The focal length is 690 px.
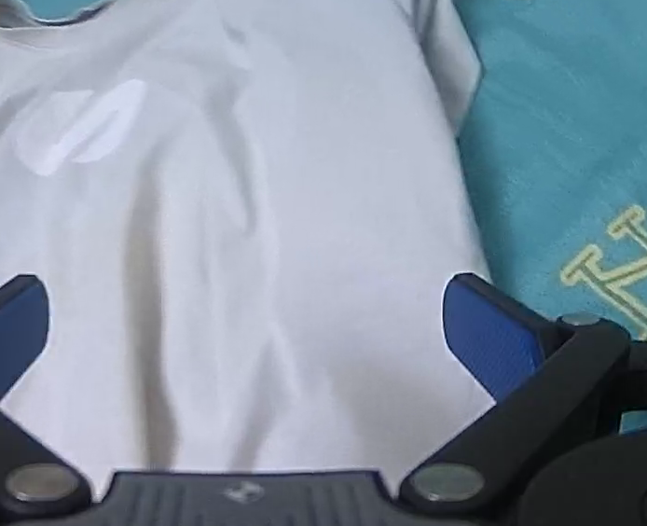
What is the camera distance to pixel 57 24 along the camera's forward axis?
481 millimetres

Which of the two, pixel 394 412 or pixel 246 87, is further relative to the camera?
pixel 246 87

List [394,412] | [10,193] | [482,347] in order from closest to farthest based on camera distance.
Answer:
[482,347] → [394,412] → [10,193]

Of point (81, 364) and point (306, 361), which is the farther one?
point (81, 364)

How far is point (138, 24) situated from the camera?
40.7 centimetres

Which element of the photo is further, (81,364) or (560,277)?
(81,364)

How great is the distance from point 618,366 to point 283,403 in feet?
0.52

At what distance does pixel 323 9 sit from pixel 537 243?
0.16m

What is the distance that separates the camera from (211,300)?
282 millimetres

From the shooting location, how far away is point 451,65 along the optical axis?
0.29 meters

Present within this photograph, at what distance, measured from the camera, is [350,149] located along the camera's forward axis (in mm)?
264

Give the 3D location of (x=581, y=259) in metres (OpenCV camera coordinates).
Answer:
(0.090, 0.002, 0.231)

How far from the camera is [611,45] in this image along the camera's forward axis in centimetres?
27.6

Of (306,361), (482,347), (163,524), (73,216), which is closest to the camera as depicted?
(163,524)

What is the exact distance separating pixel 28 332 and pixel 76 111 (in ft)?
1.07

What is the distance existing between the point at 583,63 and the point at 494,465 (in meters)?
0.26

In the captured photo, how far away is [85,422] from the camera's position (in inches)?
11.15

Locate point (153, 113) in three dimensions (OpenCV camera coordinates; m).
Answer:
(-0.090, -0.079, 0.356)

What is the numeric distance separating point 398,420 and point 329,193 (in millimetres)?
94

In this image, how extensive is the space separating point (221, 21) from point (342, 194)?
16.2 cm

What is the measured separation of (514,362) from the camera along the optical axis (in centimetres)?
11.0

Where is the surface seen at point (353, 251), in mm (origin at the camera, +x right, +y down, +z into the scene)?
(11, -4, 242)

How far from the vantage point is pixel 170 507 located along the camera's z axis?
5.8 centimetres
